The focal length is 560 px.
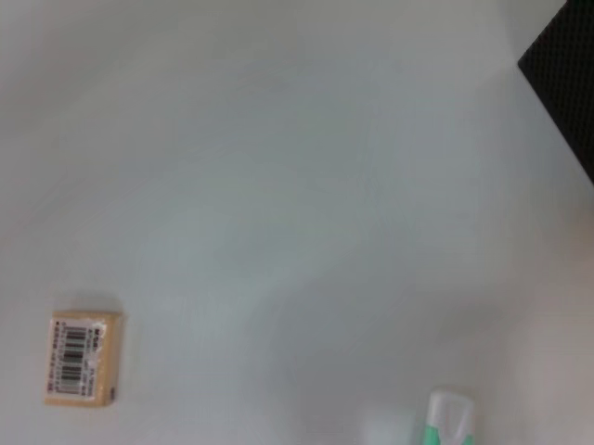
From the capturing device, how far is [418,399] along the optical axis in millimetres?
198

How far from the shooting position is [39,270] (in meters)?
0.21

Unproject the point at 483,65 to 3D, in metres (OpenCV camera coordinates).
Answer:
(0.068, -0.060, 0.213)

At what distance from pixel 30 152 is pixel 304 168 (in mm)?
104

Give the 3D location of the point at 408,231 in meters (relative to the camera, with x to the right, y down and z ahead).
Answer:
(0.039, 0.003, 0.206)

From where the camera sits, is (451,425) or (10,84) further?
(10,84)

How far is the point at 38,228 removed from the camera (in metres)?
0.21

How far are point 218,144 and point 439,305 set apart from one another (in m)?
0.10

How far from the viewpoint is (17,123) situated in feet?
0.71

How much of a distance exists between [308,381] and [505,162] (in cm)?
10.7

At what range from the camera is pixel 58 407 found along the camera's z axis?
20.2cm

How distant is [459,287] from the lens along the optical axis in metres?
0.20

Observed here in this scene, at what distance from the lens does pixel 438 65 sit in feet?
0.70

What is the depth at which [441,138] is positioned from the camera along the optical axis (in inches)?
8.27

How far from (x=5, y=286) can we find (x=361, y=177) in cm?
13.7

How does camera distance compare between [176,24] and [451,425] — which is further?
[176,24]

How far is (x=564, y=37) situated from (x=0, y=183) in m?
0.20

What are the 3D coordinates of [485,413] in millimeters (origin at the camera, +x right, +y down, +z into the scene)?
(63, 66, 197)

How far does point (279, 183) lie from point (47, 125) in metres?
0.09

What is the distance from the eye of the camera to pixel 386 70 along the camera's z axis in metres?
0.21
